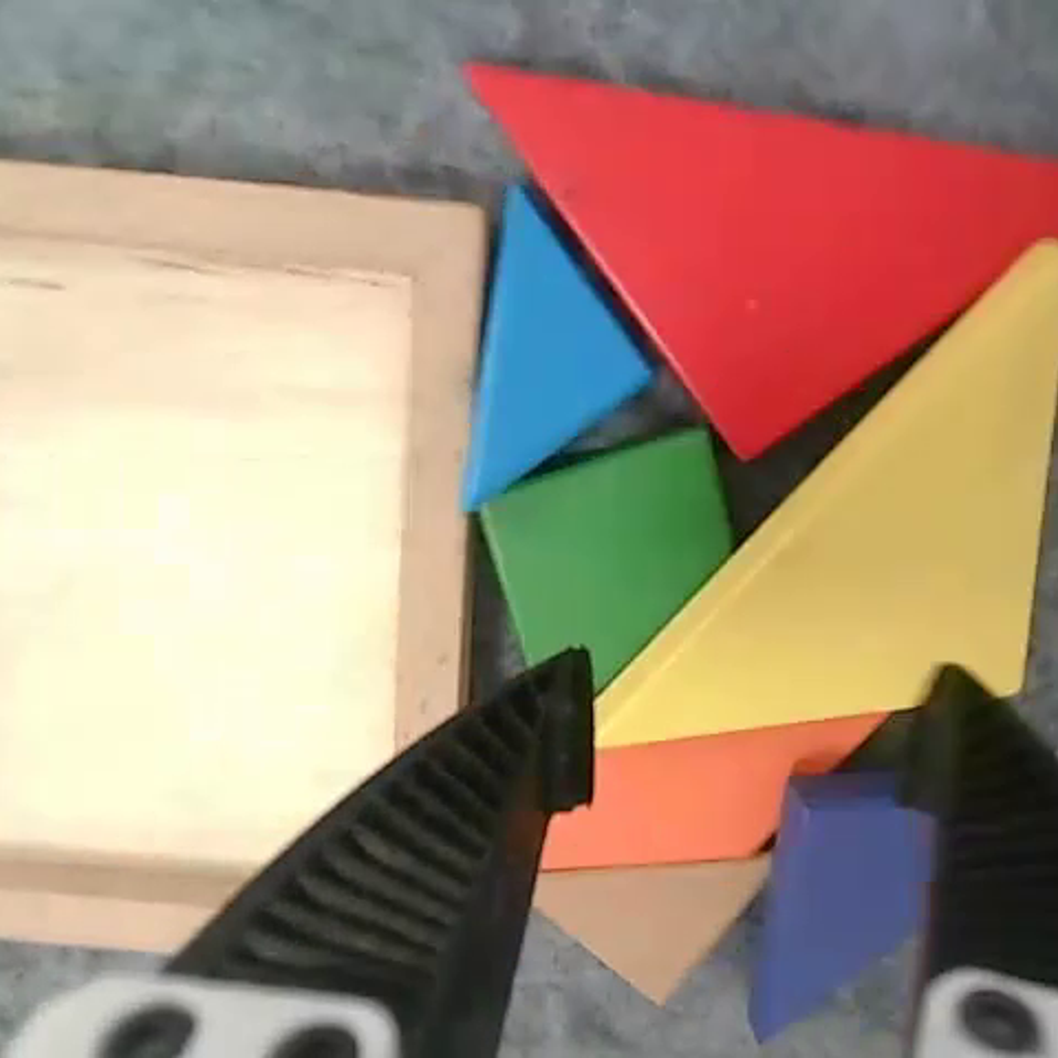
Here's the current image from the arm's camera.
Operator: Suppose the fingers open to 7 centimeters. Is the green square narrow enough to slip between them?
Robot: yes
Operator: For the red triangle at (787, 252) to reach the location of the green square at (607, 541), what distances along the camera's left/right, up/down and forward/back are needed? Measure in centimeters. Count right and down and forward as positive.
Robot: -2.6, 4.2, 0.6
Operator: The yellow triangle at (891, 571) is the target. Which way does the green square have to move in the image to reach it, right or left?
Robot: right
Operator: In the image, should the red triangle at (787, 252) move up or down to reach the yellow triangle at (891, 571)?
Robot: down
